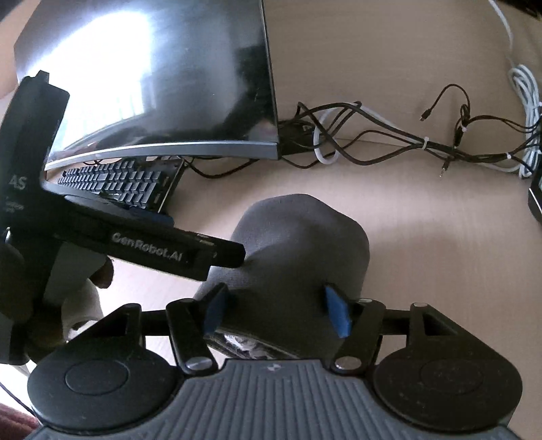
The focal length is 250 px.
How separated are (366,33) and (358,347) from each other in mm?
381

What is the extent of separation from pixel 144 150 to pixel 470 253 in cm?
42.9

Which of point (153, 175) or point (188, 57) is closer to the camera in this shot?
point (188, 57)

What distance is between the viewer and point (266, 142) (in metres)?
0.225

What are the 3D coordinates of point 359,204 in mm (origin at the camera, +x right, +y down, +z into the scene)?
(105, -33, 302)

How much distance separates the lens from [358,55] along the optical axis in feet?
0.944

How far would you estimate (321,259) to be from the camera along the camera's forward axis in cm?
15.7

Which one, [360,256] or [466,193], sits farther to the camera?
[466,193]

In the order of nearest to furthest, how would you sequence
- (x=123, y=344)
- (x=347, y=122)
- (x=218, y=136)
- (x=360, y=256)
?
1. (x=123, y=344)
2. (x=360, y=256)
3. (x=218, y=136)
4. (x=347, y=122)

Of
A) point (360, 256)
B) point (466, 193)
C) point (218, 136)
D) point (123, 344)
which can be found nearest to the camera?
point (123, 344)

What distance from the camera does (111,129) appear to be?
12.25 inches

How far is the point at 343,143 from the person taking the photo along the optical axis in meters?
0.402

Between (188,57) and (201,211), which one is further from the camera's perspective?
(201,211)

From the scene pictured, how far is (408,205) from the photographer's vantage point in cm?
28.7

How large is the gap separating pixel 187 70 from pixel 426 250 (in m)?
0.310

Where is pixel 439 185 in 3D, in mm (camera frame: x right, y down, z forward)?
(231, -65, 298)

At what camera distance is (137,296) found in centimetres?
26.5

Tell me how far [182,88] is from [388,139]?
32.1cm

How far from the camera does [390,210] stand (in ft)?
0.943

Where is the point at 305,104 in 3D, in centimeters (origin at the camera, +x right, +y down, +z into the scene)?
(4.9, -20.8, 37.8)

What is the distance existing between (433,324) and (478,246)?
232 mm

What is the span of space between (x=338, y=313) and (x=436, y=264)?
179mm

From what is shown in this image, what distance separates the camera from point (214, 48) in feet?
0.589
